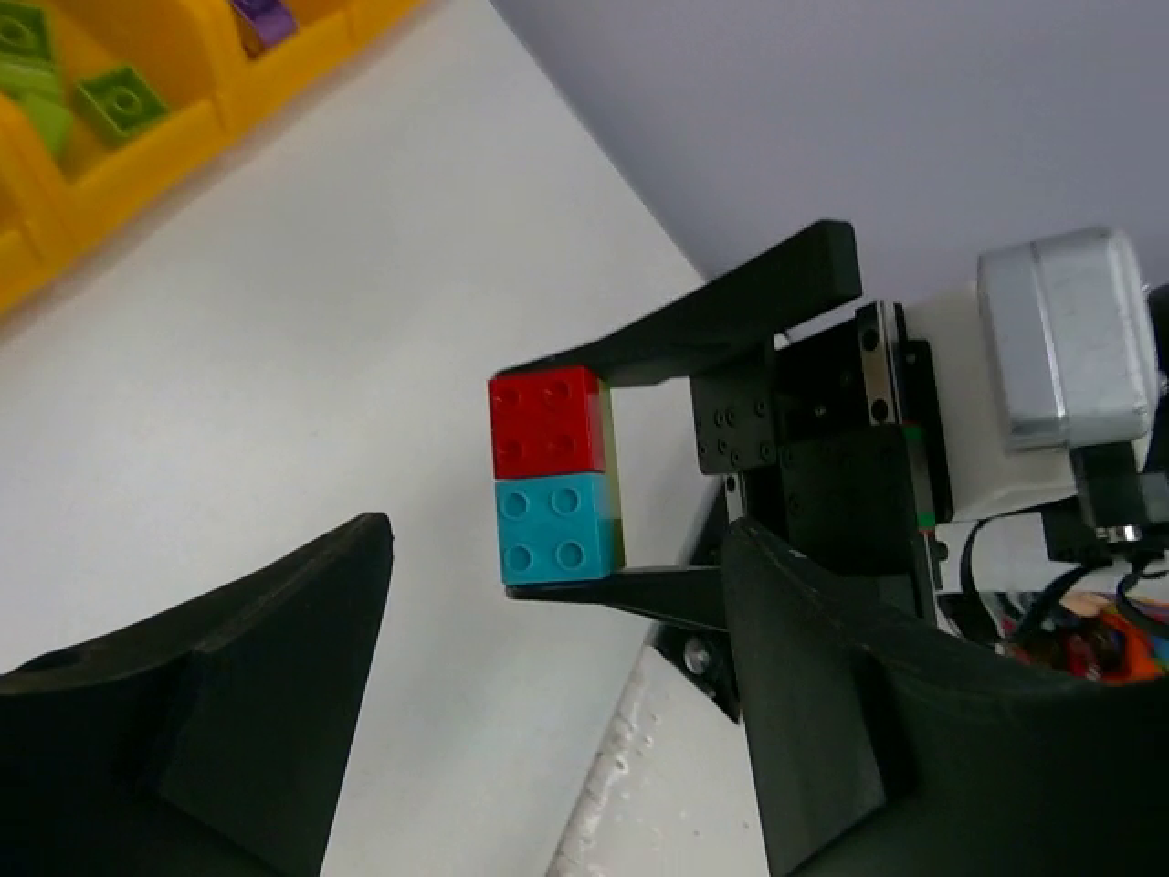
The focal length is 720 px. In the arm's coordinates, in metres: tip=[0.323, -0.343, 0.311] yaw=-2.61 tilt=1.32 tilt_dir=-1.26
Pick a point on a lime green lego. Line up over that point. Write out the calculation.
Lime green lego: at (50, 117)
Spot straight below the gripper: (195, 632)
Offset right in the picture ~ -0.111 m
Offset up in the picture ~ 0.221 m
Picture right, in the arm's axes = (cos(yaw), sin(yaw)) = (cos(-2.61), sin(-2.61)) = (-0.862, -0.507)
Picture up, in the arm's axes = (-sin(yaw), cos(yaw)) = (0.507, -0.862)
Move = offset right * picture right + offset up * picture up = -0.111 * (-0.862, -0.507) + 0.221 * (0.507, -0.862) = (0.208, -0.134) m
New position = tip + move = (0.323, -0.343) + (0.208, -0.134) = (0.531, -0.477) m
Distance to move = sqrt(0.208**2 + (-0.134)**2) = 0.247 m
Lined up to begin with (within 0.02 m)? 0.247 >= 0.02, so no
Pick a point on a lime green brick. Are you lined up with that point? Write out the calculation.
Lime green brick: at (119, 105)
Spot straight below the gripper: (195, 632)
Offset right in the picture ~ -0.088 m
Offset up in the picture ~ 0.256 m
Picture right, in the arm's axes = (cos(yaw), sin(yaw)) = (cos(-2.61), sin(-2.61)) = (-0.862, -0.507)
Picture up, in the arm's axes = (-sin(yaw), cos(yaw)) = (0.507, -0.862)
Move = offset right * picture right + offset up * picture up = -0.088 * (-0.862, -0.507) + 0.256 * (0.507, -0.862) = (0.206, -0.176) m
New position = tip + move = (0.323, -0.343) + (0.206, -0.176) = (0.529, -0.519) m
Distance to move = sqrt(0.206**2 + (-0.176)**2) = 0.271 m
Lined up (within 0.02 m)? 0.271 >= 0.02, so no
